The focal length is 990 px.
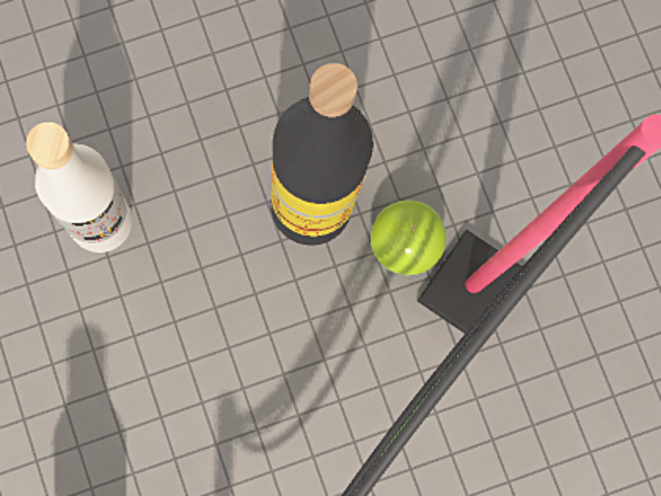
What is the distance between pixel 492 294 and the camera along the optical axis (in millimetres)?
909

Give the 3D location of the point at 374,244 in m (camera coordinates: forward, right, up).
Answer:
(0.886, 0.039, 0.003)

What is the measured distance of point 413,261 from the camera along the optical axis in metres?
0.873

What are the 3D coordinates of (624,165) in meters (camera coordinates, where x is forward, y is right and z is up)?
(0.515, 0.148, 0.042)

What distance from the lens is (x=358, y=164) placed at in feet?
2.412

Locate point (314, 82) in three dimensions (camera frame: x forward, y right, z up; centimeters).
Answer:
(63.7, -1.0, 10.6)

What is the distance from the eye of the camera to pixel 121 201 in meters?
0.848

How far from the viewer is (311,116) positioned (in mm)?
670

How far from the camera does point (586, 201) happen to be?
0.539 meters

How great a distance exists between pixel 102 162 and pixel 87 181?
0.033 meters

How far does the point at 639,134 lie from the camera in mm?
499

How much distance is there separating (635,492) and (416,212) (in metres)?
0.317

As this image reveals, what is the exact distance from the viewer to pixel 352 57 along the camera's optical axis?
3.168ft

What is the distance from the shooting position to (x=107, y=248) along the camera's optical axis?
90.0cm
